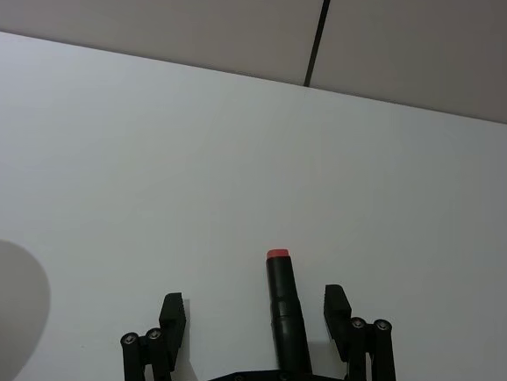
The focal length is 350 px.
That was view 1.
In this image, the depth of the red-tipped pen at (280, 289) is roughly 17.8 centimeters.
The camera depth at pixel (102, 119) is 26.8 centimeters.
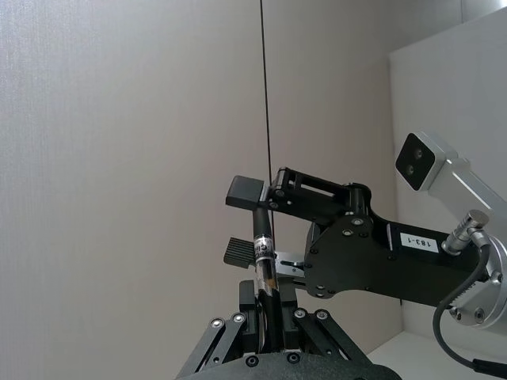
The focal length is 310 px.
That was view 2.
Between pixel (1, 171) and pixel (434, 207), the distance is 74.1 centimeters.
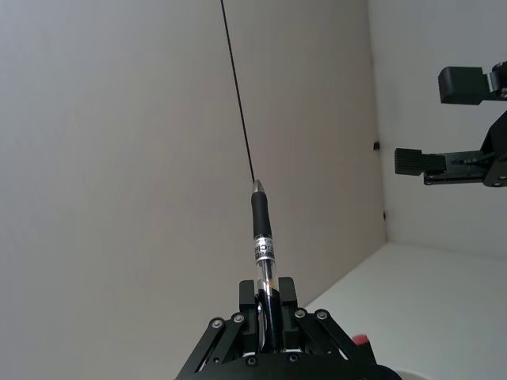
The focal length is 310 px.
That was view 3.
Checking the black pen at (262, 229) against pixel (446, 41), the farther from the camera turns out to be pixel (446, 41).
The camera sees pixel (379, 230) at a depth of 75.7 centimeters.
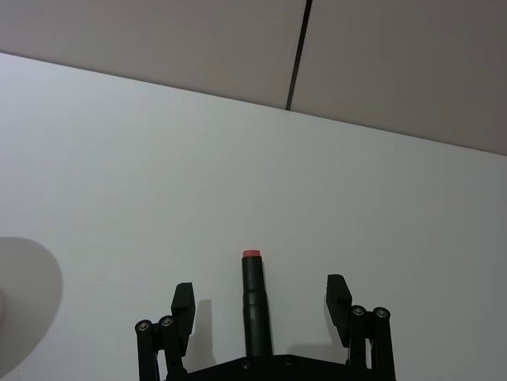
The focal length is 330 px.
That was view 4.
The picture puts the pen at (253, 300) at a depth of 20.8 centimeters.
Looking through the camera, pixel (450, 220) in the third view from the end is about 64.8 centimeters away.
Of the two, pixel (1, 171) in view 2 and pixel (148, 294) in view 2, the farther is pixel (148, 294) in view 2.
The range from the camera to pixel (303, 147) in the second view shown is 57.5 centimeters.
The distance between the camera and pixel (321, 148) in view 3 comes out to 60.5 centimeters.
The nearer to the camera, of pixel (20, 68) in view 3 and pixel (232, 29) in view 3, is pixel (20, 68) in view 3.
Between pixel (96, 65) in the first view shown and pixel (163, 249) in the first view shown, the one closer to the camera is pixel (163, 249) in the first view shown.
